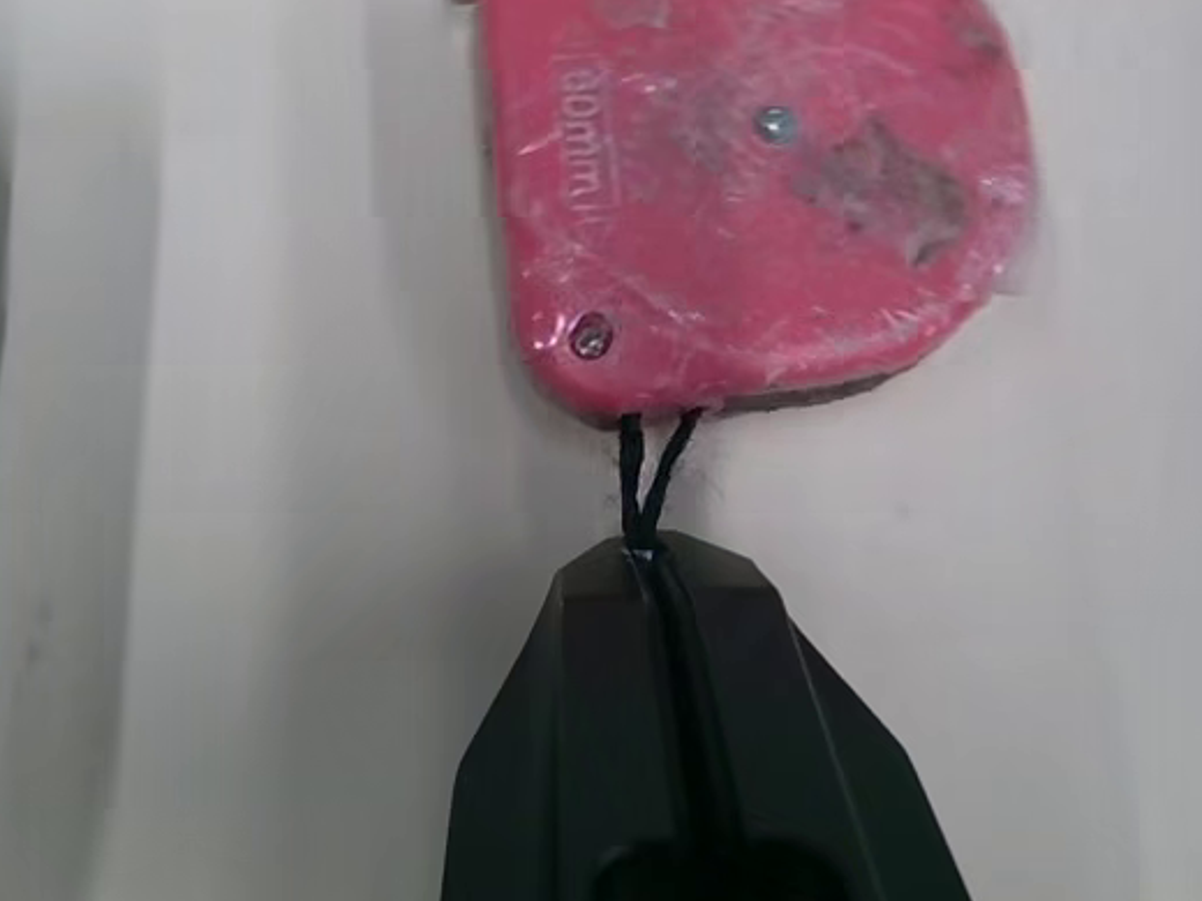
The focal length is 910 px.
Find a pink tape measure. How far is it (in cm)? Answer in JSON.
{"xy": [745, 151], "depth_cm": 9.6}
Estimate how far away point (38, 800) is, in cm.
9.8
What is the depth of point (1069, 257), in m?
0.110
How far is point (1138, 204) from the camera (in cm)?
11.2
